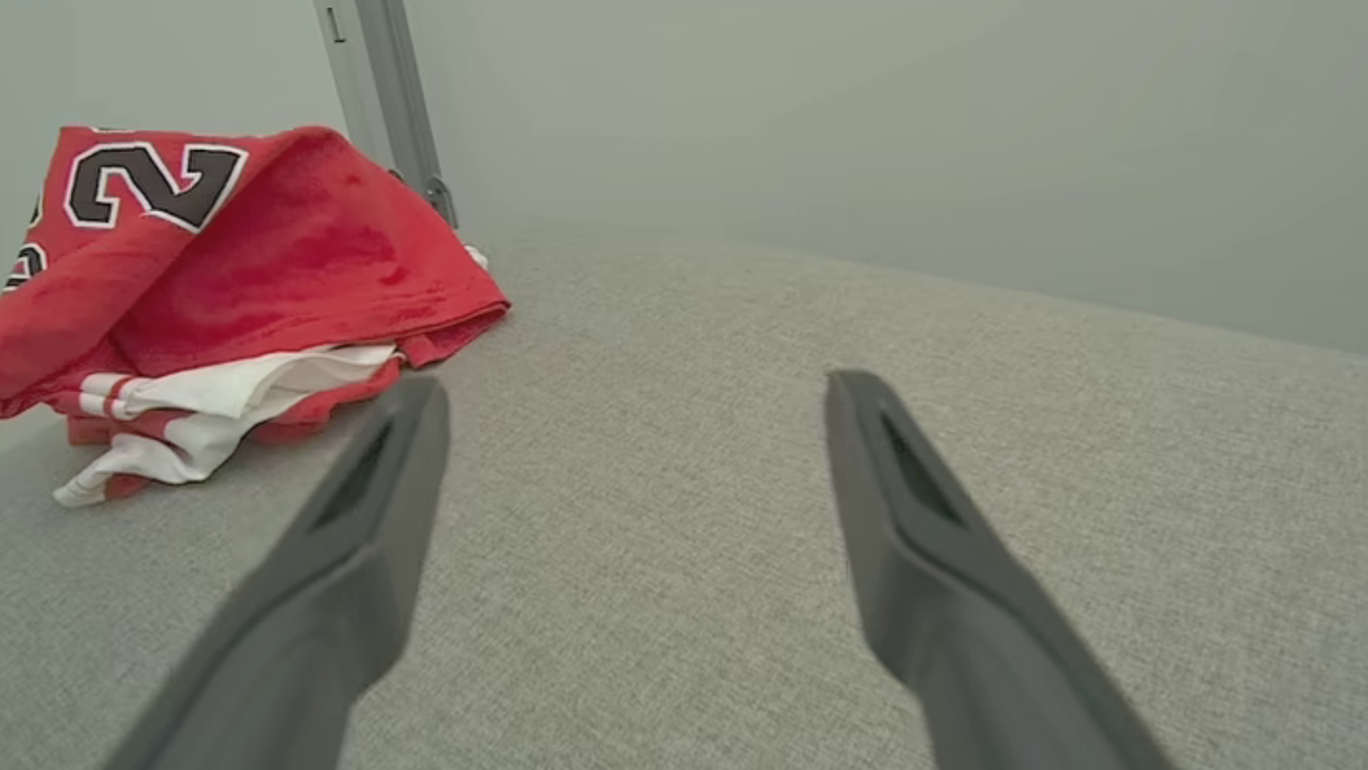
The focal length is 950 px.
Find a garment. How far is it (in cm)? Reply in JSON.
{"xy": [223, 250], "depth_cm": 42.3}
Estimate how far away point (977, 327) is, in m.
0.427
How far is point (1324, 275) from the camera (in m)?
0.620
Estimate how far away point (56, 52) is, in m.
0.751
